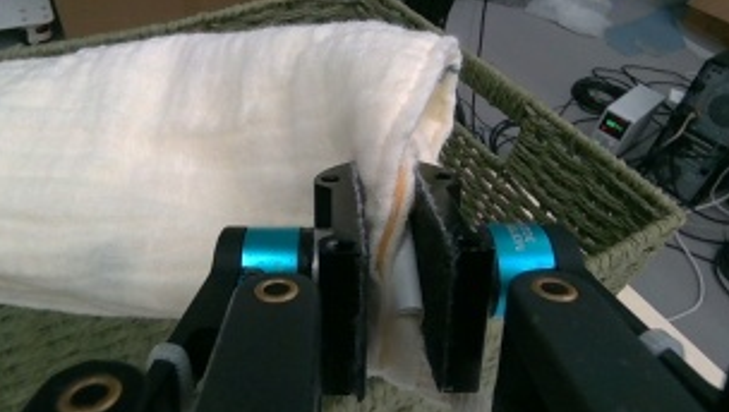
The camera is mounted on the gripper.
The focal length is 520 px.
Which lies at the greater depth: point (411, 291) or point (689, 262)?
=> point (689, 262)
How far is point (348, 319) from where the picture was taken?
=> ~3.1 inches
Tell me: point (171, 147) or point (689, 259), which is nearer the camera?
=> point (171, 147)
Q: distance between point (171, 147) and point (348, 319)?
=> ~3.9 inches
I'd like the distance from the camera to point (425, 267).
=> ~3.4 inches
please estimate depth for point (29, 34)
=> ~58.5 inches
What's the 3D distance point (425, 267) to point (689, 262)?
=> ~57.5 inches
